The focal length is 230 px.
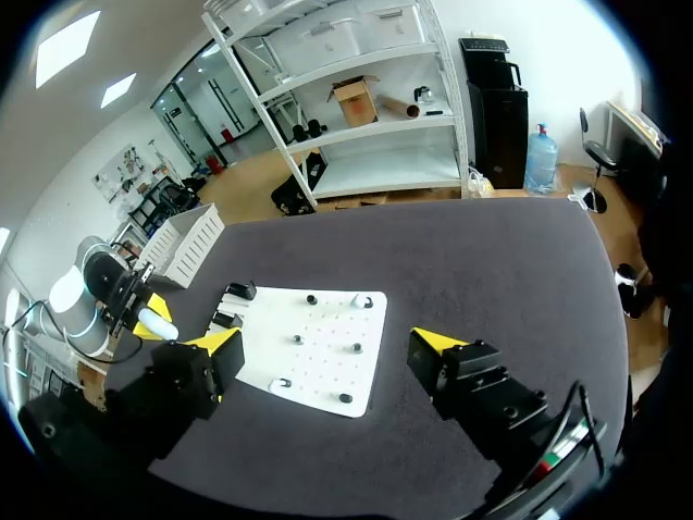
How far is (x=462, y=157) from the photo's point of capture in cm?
111.3

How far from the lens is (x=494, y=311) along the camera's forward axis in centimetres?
23.1

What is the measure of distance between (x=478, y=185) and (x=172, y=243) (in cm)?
159.4

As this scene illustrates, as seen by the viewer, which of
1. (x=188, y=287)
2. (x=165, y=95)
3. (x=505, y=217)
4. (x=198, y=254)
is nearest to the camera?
(x=505, y=217)

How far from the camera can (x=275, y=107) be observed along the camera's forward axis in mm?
2805

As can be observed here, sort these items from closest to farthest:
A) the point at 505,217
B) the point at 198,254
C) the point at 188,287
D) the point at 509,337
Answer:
the point at 509,337, the point at 505,217, the point at 188,287, the point at 198,254

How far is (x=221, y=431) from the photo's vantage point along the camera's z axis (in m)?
0.227

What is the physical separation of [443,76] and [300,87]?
1.021 meters

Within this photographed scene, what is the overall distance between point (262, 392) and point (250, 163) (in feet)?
12.232

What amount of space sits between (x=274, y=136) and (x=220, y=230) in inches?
40.63

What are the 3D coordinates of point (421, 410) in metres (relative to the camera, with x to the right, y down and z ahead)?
(0.081, 0.158, 0.195)

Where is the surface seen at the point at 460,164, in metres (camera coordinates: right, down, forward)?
(0.684, -0.554, 1.159)

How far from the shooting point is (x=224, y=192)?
286.2 centimetres

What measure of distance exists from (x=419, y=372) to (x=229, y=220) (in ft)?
8.306

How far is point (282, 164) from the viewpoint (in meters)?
2.693

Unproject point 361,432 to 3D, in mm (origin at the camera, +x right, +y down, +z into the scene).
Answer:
(20, 187, 197)

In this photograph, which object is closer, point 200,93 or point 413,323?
point 413,323

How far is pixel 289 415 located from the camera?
23.0 centimetres

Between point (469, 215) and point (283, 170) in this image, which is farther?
point (283, 170)

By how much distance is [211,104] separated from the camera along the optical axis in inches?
107.35

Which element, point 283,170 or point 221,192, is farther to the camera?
point 221,192

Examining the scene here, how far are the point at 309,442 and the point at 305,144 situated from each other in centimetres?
147.9

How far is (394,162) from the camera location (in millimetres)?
1584
